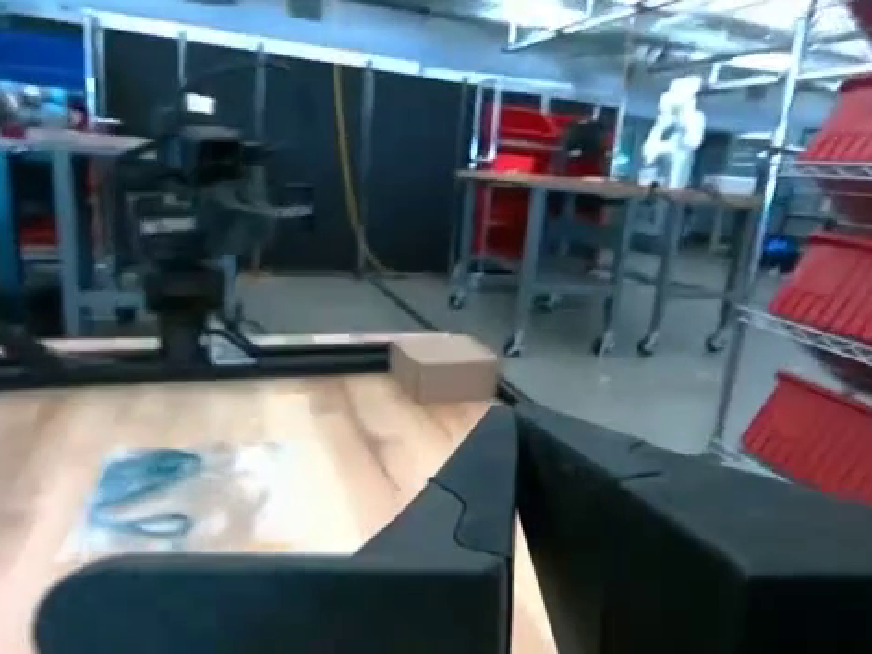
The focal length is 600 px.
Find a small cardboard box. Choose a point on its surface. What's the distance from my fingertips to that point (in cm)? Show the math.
Where the fingertips would meet: at (513, 426), depth: about 10.9 cm
Small cardboard box: at (442, 364), depth: about 66.6 cm
Forward = object depth - fingertip depth = 66.6 - 10.9 = 55.7 cm
Right of the fingertips: about -2.4 cm
Down from the fingertips: about 2.7 cm
Straight-line distance = sqrt(forward^2 + right^2 + down^2) = sqrt(55.7^2 + (-2.4)^2 + 2.7^2) = 55.8 cm
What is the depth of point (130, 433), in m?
0.537
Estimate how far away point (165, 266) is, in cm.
61.1
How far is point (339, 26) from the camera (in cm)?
418.7
